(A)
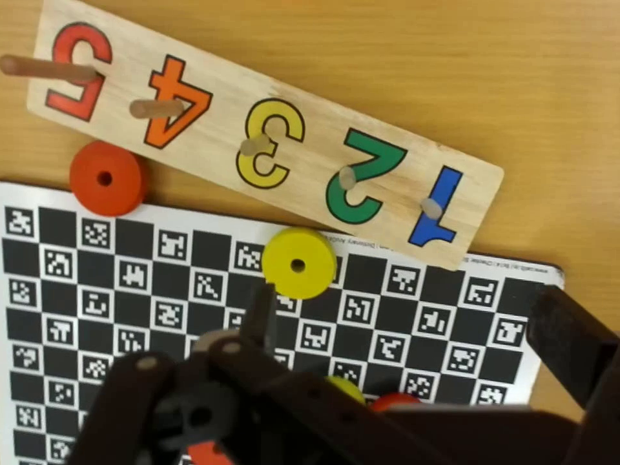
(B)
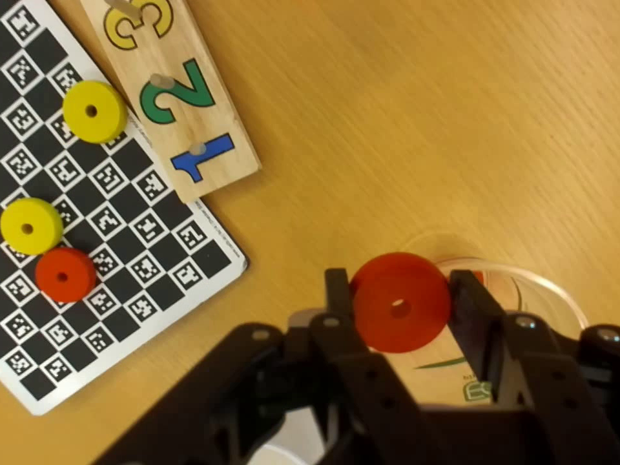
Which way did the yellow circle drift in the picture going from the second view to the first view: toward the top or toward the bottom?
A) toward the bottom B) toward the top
A
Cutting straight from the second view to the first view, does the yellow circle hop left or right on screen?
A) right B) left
A
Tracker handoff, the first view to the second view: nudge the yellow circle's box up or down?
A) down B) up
B
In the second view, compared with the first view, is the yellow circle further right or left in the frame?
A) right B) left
B
